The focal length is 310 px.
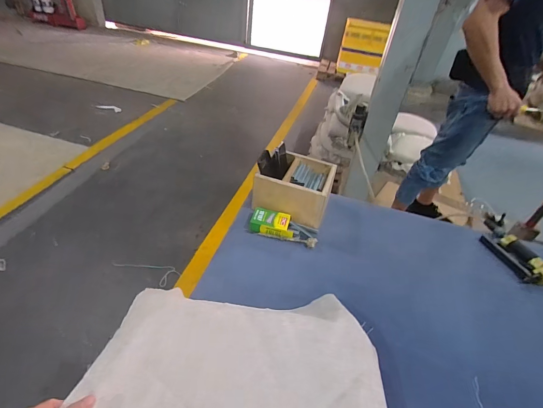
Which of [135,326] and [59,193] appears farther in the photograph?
[59,193]

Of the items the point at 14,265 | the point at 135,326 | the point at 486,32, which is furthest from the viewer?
the point at 14,265

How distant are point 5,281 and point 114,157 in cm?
107.2

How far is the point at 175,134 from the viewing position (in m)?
2.719

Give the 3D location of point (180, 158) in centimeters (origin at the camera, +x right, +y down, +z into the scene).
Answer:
(-70.7, -35.7, 244.6)

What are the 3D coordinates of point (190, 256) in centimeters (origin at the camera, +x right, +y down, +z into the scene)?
(-47.0, 30.7, 181.9)

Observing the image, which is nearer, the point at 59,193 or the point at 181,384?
the point at 181,384

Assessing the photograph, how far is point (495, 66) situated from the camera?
1.013 metres

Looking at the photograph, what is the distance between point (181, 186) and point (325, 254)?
159.3 centimetres

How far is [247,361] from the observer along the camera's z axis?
0.563 metres

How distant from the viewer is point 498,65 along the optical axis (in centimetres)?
101.1

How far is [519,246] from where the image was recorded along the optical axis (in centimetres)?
96.2

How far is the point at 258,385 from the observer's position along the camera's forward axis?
1.752ft

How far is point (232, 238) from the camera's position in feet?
2.874

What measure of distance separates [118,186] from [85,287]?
707 mm

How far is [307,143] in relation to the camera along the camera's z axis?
273.0 cm

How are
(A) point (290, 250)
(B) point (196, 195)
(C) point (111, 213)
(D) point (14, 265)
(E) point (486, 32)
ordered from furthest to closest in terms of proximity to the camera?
1. (B) point (196, 195)
2. (C) point (111, 213)
3. (D) point (14, 265)
4. (E) point (486, 32)
5. (A) point (290, 250)

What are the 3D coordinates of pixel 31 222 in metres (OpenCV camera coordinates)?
(-1.377, 0.107, 1.798)

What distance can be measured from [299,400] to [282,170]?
0.650 metres

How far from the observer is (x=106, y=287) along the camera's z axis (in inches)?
69.40

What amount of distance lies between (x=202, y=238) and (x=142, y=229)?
14.40 inches

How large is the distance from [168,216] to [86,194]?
55.4 cm

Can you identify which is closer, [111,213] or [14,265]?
[14,265]
